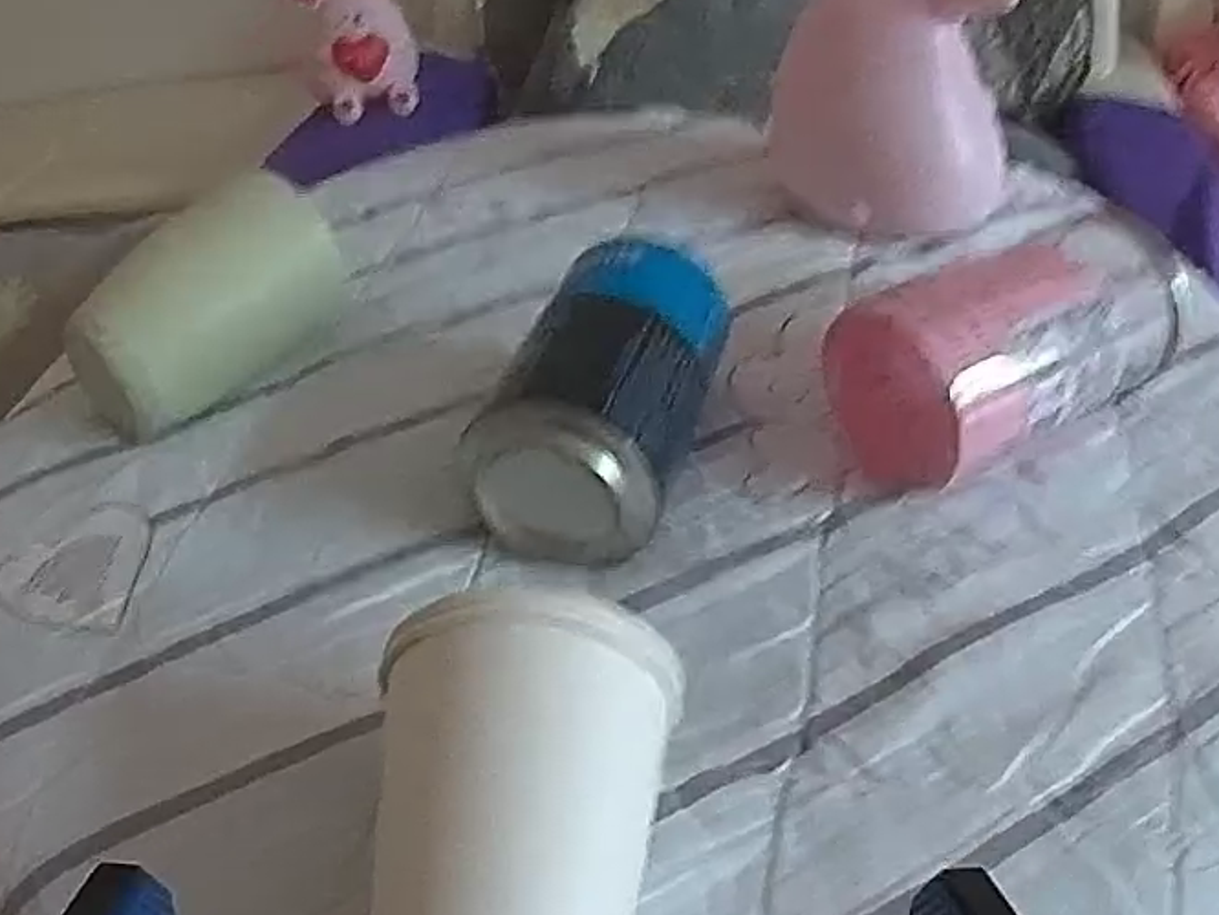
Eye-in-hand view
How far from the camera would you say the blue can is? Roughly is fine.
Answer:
327 mm
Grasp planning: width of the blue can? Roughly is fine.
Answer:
62 mm
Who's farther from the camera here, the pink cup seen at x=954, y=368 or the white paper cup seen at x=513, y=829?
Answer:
the pink cup
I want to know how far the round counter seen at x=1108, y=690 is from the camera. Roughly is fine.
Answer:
292 mm
